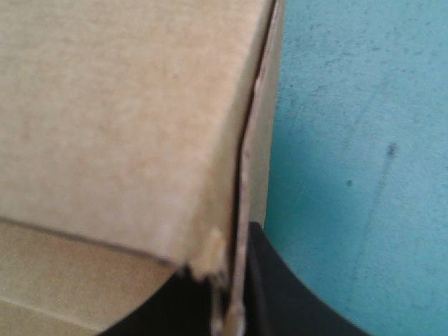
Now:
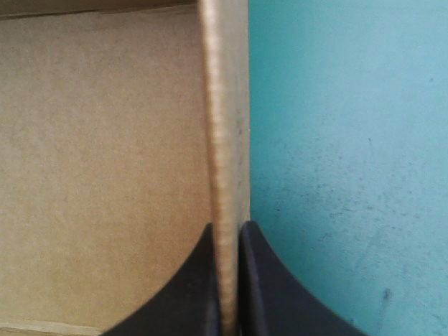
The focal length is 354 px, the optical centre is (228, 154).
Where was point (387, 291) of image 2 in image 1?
[392, 145]
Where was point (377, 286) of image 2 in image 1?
[380, 142]
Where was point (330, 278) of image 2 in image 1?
[325, 137]
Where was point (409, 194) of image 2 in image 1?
[427, 26]
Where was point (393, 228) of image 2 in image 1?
[404, 71]
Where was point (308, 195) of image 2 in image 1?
[298, 40]
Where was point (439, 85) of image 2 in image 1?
out of view
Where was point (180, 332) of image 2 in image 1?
on the gripper
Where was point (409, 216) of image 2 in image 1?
[425, 54]
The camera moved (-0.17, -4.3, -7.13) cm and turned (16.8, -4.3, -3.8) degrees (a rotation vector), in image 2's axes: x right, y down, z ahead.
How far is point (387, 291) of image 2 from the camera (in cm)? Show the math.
In image 1: (392, 145)
Lens distortion: small
With the camera's turn undone = (392, 145) rotated by (-16.8, 4.3, 3.8) degrees = (430, 266)
Disparity in x = 430 − 387 = 43 px
Pixels from centre = 430 − 228 = 202 px
Depth = (focal length × move right − pixels from centre × move ahead) ÷ disparity = (354 × (-0.17) − 202 × (-7.13)) ÷ 43 = (-60.18 − (-1440.26)) ÷ 43 = 1380.08 ÷ 43 = 32.1 cm
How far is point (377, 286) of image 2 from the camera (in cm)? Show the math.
In image 1: (380, 142)
Lens distortion: small
With the camera's turn undone = (380, 142) rotated by (-16.8, 4.3, 3.8) degrees = (416, 262)
Disparity in x = 416 − 377 = 39 px
Pixels from centre = 416 − 228 = 188 px
Depth = (focal length × move right − pixels from centre × move ahead) ÷ disparity = (354 × (-0.17) − 188 × (-7.13)) ÷ 39 = (-60.18 − (-1340.44)) ÷ 39 = 1280.26 ÷ 39 = 32.8 cm
